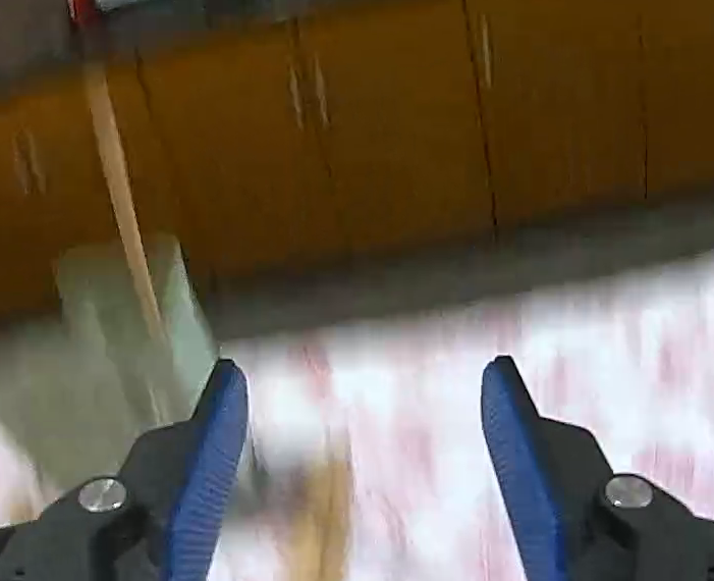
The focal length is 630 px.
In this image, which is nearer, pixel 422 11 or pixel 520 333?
pixel 520 333

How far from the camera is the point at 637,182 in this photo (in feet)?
4.92

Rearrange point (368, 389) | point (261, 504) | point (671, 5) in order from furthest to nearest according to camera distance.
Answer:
point (671, 5) > point (368, 389) > point (261, 504)

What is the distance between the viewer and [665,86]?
1.35 meters

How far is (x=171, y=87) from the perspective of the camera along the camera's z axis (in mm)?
1365

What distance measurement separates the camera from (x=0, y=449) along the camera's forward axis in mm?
439

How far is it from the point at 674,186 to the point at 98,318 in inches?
61.60

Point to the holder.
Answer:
(124, 332)

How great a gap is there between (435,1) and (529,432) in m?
1.34

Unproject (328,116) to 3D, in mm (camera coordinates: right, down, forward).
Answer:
(-67, -401, 1411)

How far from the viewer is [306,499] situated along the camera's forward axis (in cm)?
35.9

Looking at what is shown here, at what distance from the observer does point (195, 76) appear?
135.5cm

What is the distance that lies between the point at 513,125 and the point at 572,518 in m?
1.44

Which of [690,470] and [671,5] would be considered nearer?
[690,470]

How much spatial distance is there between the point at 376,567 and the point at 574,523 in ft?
0.85

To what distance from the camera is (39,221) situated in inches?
61.32

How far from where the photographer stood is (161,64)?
4.384 ft

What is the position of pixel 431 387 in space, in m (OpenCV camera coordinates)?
(0.050, 0.066, 0.418)
